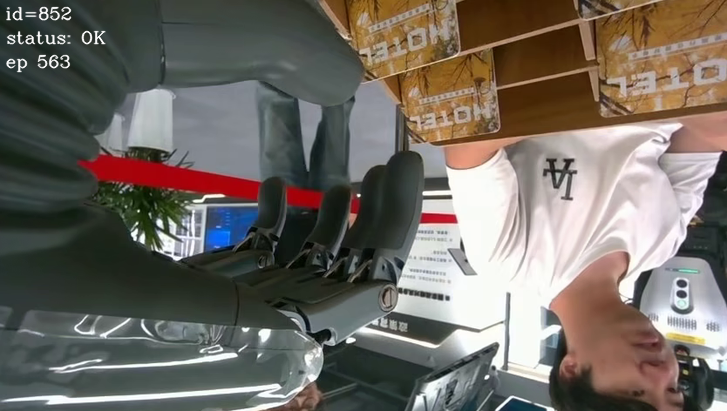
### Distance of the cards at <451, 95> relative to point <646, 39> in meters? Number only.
0.082

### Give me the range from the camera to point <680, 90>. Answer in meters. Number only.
0.145

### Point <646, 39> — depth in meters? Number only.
0.147

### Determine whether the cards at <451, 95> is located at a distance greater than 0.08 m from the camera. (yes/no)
Yes

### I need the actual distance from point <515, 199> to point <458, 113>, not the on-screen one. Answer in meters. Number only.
0.528

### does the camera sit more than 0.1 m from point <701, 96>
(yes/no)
Yes

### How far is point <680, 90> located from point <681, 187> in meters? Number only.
0.777

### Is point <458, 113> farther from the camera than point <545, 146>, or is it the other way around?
point <545, 146>

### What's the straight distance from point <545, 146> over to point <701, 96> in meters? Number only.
0.587

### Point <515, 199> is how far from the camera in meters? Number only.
0.673

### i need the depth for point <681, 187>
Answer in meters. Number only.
0.736

